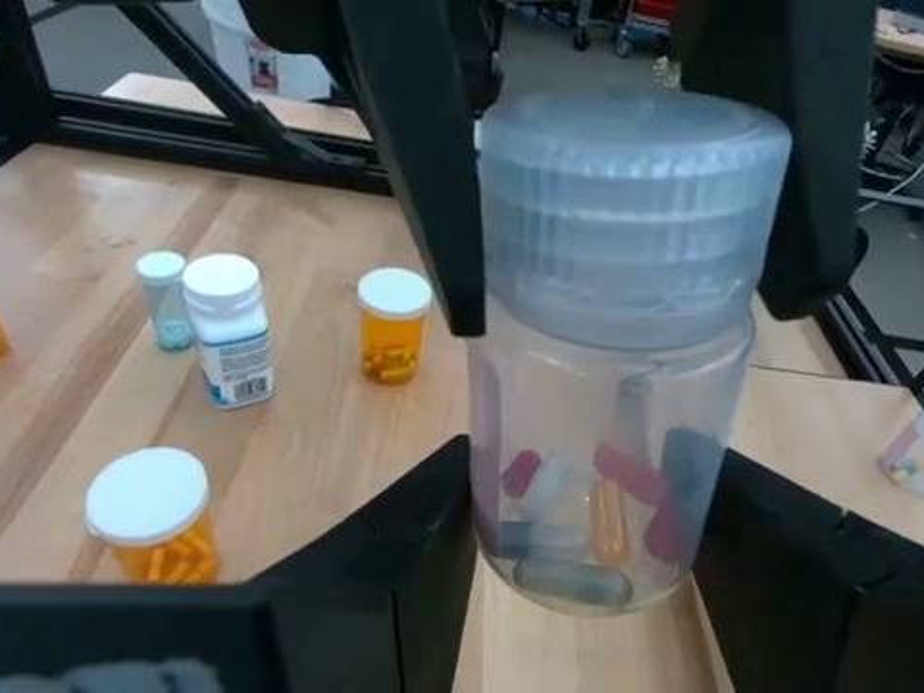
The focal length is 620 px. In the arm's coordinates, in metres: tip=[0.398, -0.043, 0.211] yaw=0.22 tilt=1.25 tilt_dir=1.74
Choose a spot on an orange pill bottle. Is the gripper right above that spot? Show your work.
Orange pill bottle: at (147, 503)
Going straight down, the gripper lands at: (575, 453)
Offset right in the picture ≈ -0.139 m
Offset up in the picture ≈ 0.082 m, ignoring height (the point only appears below the landing spot because of the viewpoint)
Picture right, in the arm's axes = (cos(yaw), sin(yaw)) = (cos(0.22), sin(0.22)) = (0.976, 0.218)
Picture up, in the arm's axes = (-sin(yaw), cos(yaw)) = (-0.218, 0.976)
Move = offset right · picture right + offset up · picture up = -0.139 · (0.976, 0.218) + 0.082 · (-0.218, 0.976) = (-0.154, 0.050) m
Goal = tip + move = (0.398, -0.043) + (-0.154, 0.050) = (0.244, 0.007) m
Distance to move = √((-0.154)² + 0.050²) = 0.162 m
Lined up (within 0.02 m)? 0.162 ≥ 0.02, so no
